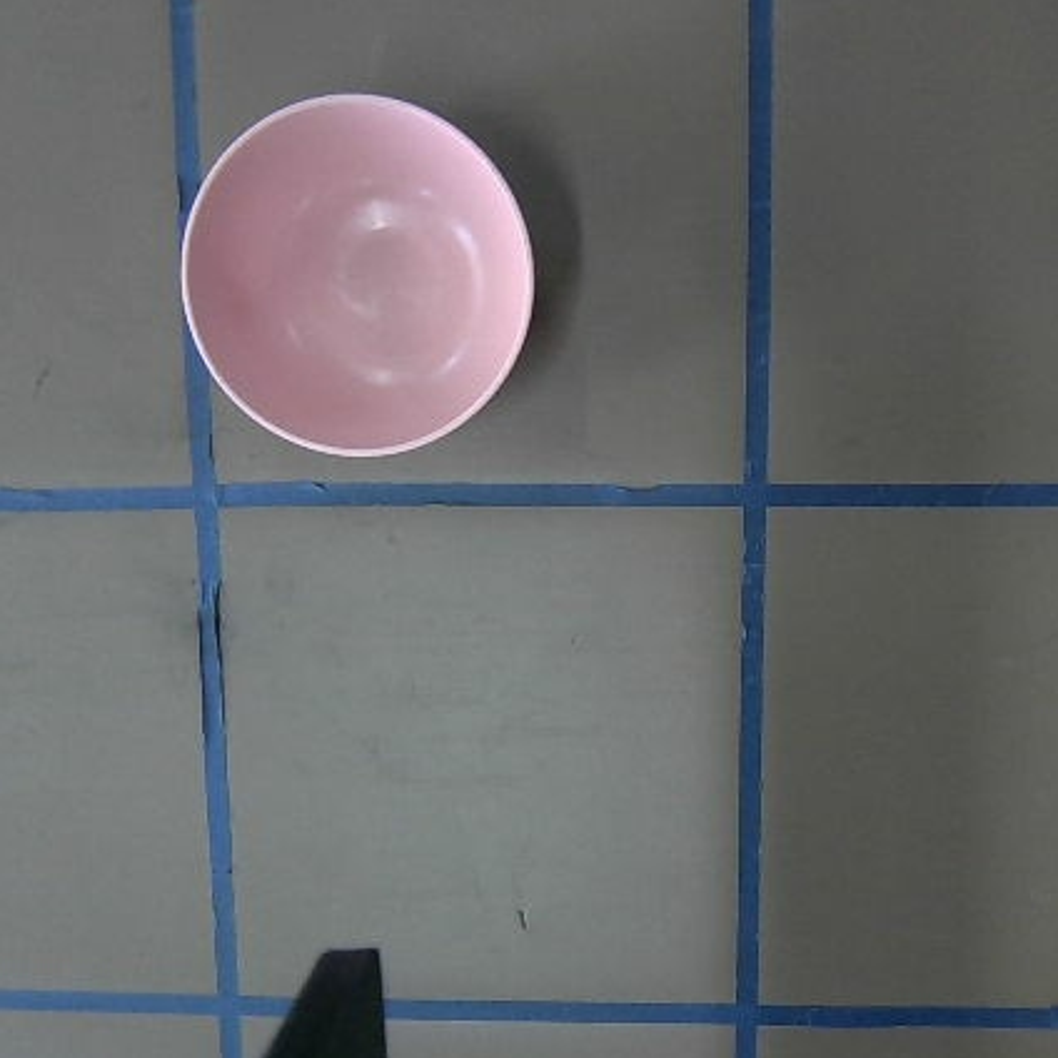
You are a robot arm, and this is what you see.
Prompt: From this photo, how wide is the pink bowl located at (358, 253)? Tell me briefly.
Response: Close to 13.4 cm.

